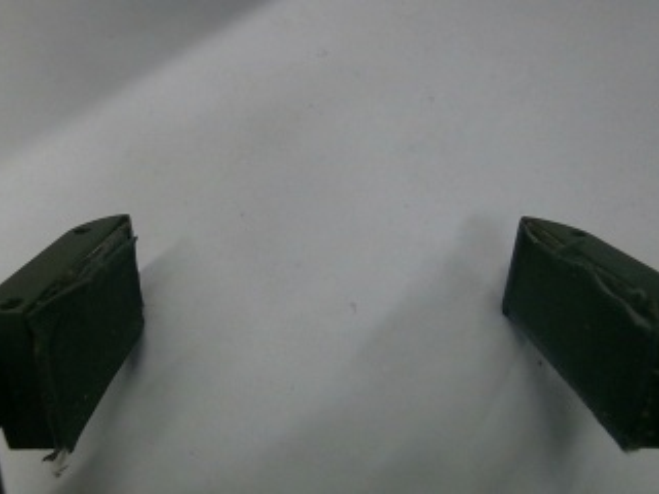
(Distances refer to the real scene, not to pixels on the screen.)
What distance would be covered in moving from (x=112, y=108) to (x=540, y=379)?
12.8 cm

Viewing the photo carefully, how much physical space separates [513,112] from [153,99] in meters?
0.103

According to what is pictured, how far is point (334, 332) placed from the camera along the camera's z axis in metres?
0.100

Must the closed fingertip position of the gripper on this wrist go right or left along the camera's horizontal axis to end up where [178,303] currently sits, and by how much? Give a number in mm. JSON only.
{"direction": "left", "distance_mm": 36}

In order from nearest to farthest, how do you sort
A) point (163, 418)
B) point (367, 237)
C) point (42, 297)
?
point (42, 297)
point (163, 418)
point (367, 237)

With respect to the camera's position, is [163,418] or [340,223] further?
[340,223]

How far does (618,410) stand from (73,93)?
0.145m

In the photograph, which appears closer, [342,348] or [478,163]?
[342,348]

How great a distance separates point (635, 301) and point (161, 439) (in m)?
0.086

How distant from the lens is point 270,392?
0.094m

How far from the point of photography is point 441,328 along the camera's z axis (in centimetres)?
10.3

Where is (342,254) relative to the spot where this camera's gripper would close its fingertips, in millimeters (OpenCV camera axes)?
(2, 0, -3)

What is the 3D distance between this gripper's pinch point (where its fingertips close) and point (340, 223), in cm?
0.8

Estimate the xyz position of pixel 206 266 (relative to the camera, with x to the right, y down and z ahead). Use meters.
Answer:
(-0.029, 0.005, 0.104)

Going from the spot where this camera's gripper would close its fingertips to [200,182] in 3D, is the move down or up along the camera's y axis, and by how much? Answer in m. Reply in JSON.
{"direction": "up", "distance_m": 0.019}

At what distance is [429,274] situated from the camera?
0.356 ft

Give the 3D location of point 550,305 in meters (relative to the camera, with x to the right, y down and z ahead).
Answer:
(0.039, 0.010, 0.082)

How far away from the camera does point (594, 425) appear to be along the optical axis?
0.098m

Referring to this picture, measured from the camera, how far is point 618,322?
6.8 cm

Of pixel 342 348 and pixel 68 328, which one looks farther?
pixel 342 348

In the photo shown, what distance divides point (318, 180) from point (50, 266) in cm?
6.8

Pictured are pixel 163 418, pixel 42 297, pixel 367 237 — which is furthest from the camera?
pixel 367 237

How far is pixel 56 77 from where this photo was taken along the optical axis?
0.407 ft

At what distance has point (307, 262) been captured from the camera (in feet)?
0.351

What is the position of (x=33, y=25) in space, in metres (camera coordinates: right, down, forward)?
(-0.092, -0.069, 0.132)

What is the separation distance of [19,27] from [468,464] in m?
0.172

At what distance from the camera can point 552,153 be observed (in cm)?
12.7
